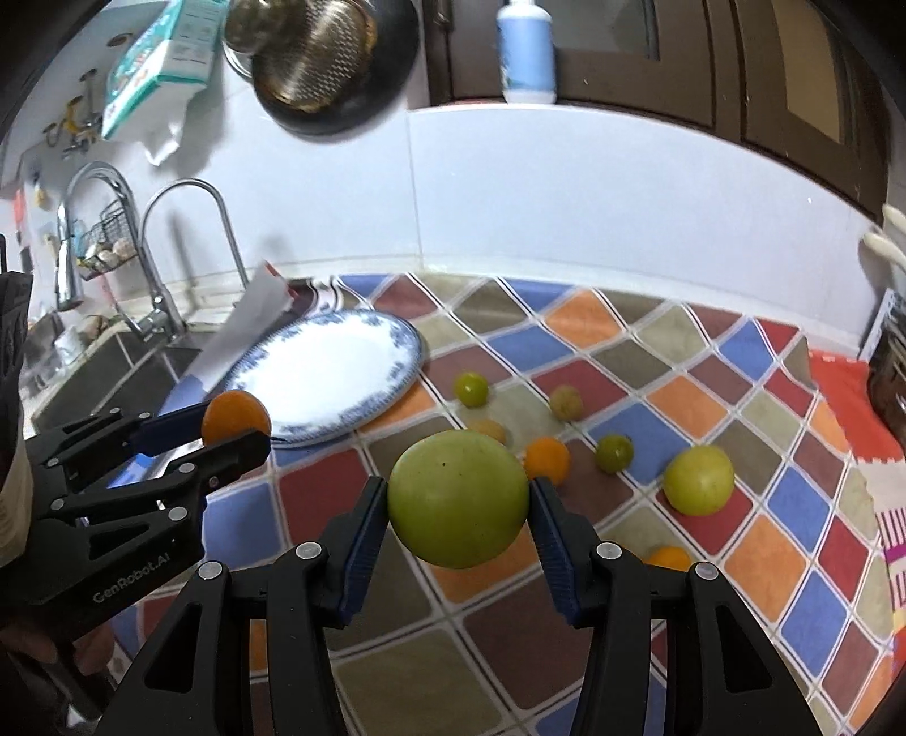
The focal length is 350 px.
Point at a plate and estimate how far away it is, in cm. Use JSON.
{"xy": [325, 374], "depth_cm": 33.2}
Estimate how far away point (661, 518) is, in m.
0.20
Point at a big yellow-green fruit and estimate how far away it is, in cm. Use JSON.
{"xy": [457, 491], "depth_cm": 9.5}
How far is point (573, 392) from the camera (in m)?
0.26
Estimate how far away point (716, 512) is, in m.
0.19
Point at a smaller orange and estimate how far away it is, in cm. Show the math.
Location: (545, 456)
Endpoints: (525, 454), (569, 465)
Apparent span = sqrt((569 - 525)^2 + (465 - 454)^2) = 45 px
Physical span ≈ 3.0 cm
Depth = focal length * physical span / apparent span = 350 * 3.0 / 45 = 23.3 cm
